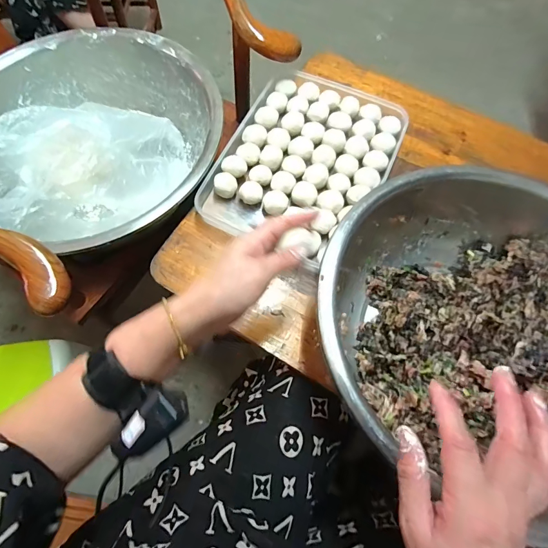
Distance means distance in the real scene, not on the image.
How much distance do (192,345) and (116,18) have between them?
1.207 meters

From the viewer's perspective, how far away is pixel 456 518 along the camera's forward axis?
0.255 m

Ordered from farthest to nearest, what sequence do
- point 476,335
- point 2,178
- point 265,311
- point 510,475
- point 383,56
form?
point 383,56 > point 2,178 > point 265,311 > point 476,335 > point 510,475

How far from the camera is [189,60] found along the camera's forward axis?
0.650m

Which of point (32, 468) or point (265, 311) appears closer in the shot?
point (32, 468)

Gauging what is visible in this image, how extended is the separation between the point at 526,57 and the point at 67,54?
66.07 inches

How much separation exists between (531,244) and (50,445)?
60.8 cm

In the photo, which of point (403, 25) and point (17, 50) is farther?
point (403, 25)

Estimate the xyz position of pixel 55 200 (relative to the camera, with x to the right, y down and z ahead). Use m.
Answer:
(-0.328, -0.111, 0.514)

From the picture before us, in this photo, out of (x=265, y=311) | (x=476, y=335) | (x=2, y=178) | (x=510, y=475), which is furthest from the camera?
(x=2, y=178)

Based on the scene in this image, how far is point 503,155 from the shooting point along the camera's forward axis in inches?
26.54

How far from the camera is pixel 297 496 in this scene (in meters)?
0.465

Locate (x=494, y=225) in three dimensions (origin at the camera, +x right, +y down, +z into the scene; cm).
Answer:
(33.1, -7.6, 59.2)

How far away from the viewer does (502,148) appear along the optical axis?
68.4cm

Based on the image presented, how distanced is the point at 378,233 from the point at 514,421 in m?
0.301

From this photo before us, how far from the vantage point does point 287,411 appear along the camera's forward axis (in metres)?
0.491

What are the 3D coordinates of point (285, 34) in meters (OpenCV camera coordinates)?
(0.017, -0.401, 0.598)

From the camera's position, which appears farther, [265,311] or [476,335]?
[265,311]

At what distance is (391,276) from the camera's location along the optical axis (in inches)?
21.17

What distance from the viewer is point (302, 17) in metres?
1.518

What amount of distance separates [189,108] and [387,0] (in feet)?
4.701

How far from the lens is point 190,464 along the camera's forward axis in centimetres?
46.0

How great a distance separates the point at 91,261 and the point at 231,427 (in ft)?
1.183
